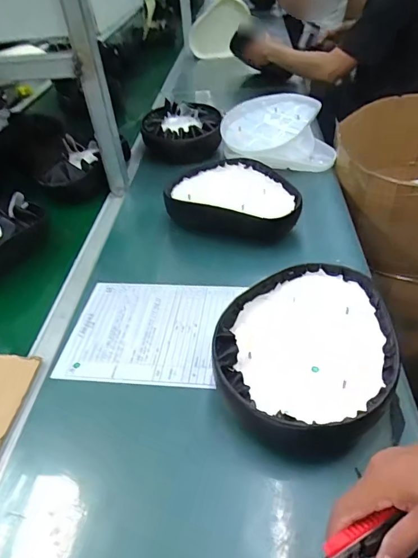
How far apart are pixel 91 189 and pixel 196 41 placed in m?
1.332

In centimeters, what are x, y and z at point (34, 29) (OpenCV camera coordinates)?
(-35.1, -50.2, 86.5)

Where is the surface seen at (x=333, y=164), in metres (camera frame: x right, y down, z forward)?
(0.311, -0.286, 1.073)

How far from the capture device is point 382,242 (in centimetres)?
95.8

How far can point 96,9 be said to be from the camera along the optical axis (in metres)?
1.362

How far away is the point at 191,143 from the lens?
1.131m

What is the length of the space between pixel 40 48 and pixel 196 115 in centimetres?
48.5

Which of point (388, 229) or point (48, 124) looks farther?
point (48, 124)

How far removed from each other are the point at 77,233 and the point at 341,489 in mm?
793

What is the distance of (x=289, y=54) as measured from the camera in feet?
4.865

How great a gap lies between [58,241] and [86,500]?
666mm

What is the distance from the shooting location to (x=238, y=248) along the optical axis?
82.5 centimetres

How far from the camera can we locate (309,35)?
174.9 cm

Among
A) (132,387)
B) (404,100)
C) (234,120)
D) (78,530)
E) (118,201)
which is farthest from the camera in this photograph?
(404,100)

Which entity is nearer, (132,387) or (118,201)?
(132,387)

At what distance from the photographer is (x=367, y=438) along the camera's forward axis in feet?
1.584

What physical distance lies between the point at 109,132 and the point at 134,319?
1.598 feet

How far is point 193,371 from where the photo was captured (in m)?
0.603

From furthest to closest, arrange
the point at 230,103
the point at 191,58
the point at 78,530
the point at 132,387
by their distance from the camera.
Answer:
1. the point at 191,58
2. the point at 230,103
3. the point at 132,387
4. the point at 78,530

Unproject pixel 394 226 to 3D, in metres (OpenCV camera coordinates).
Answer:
(0.399, -0.113, 0.923)

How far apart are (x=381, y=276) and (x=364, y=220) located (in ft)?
0.474

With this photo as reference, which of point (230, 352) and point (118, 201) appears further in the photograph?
point (118, 201)

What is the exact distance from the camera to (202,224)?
809 millimetres
